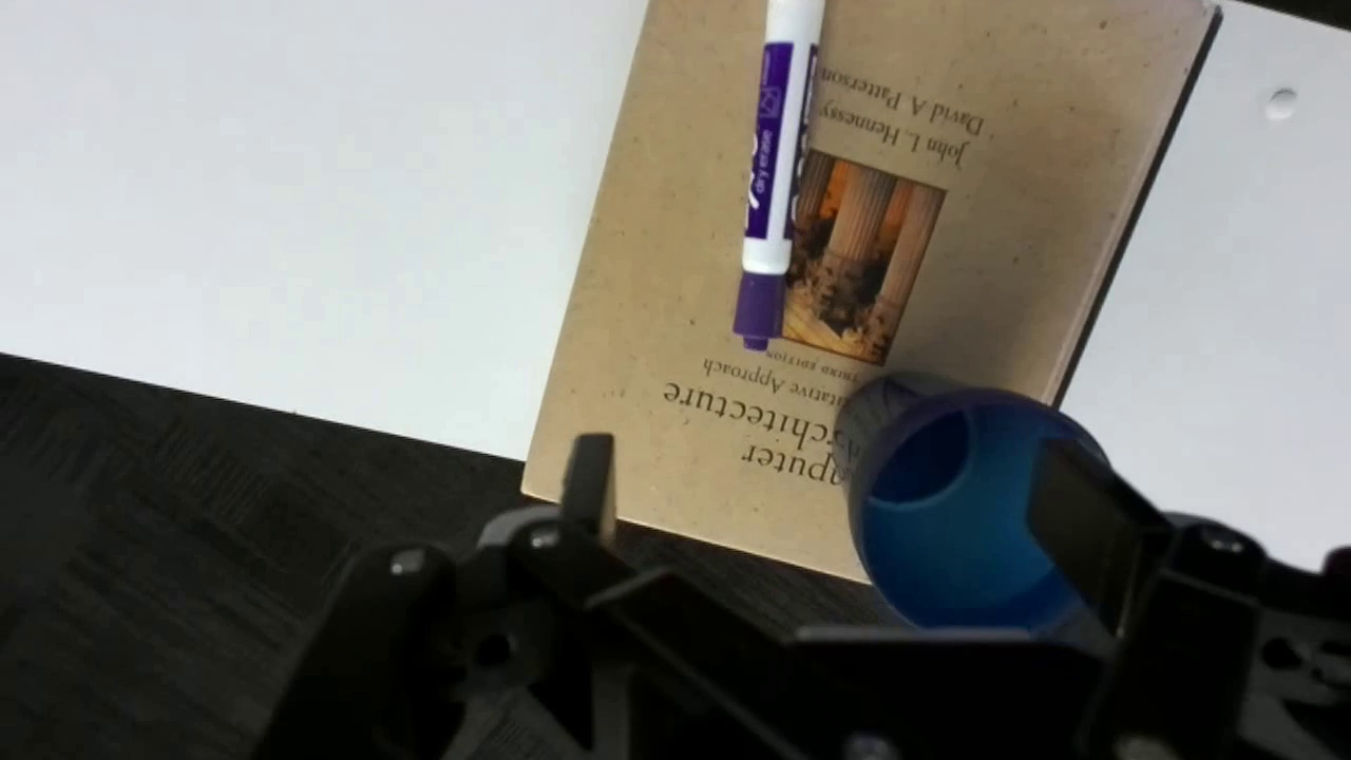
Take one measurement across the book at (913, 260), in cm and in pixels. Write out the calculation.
True size: about 18.9 cm
Edge pixels: (603, 177), (1094, 309)
Apparent size = sqrt((1094 - 603)^2 + (309 - 177)^2) = 508 px
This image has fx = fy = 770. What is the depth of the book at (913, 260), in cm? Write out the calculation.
Depth = focal length * true size / apparent size = 770 * 18.9 / 508 = 28.6 cm
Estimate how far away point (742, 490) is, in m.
0.303
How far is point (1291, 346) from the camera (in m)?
0.396
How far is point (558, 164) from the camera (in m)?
0.366
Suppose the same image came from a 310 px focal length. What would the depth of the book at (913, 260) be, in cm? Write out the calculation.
Depth = focal length * true size / apparent size = 310 * 18.9 / 508 = 11.5 cm
